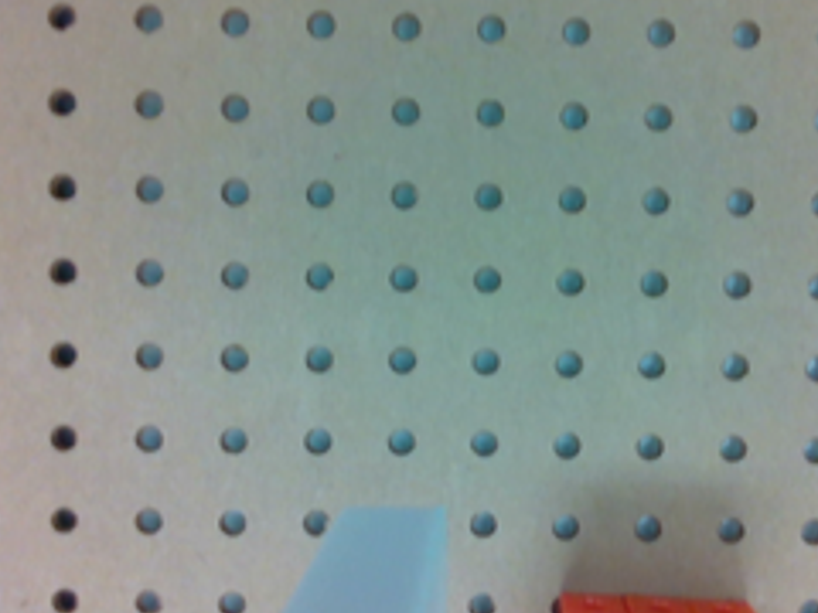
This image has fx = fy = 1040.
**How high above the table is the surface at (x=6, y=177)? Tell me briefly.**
Its height is 0.0 cm.

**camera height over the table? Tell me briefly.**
The camera is at 31.1 cm.

